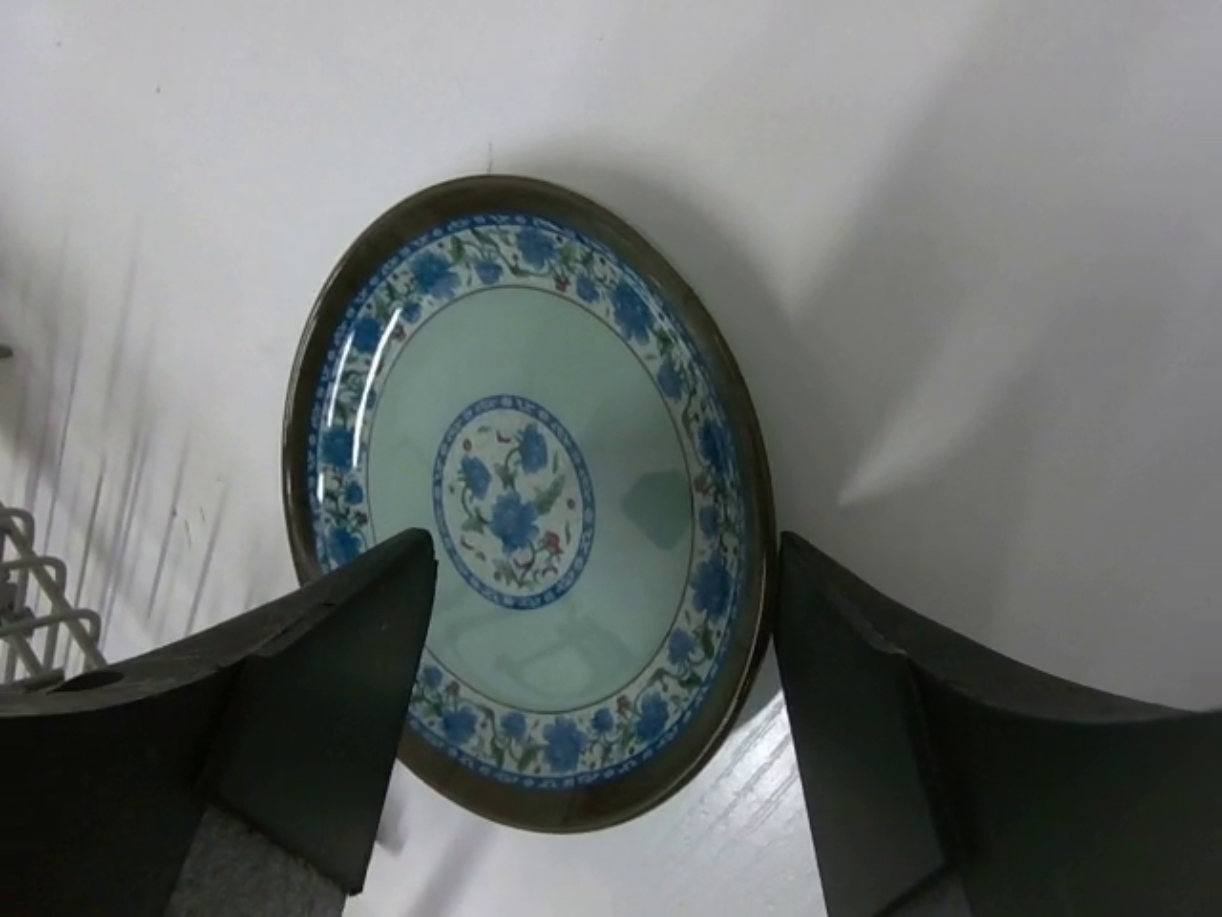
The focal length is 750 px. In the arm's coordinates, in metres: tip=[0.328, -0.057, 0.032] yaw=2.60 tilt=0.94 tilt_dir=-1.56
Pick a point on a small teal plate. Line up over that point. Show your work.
Small teal plate: at (516, 497)
Going straight down, the gripper lands at: (632, 538)
Error right in the image: about -0.032 m
Error up in the image: about 0.006 m
Image right, in the arm's axes = (cos(yaw), sin(yaw)) = (cos(2.60), sin(2.60)) = (-0.857, 0.516)
Image up, in the arm's axes = (-sin(yaw), cos(yaw)) = (-0.516, -0.857)
Move = error right * image right + error up * image up = -0.032 * (-0.857, 0.516) + 0.006 * (-0.516, -0.857) = (0.024, -0.022) m
New position = tip + move = (0.328, -0.057) + (0.024, -0.022) = (0.352, -0.079) m
Length of the move = sqrt(0.024^2 + (-0.022)^2) = 0.033 m
Lined up before moving (within 0.02 m)? 0.033 >= 0.02, so no
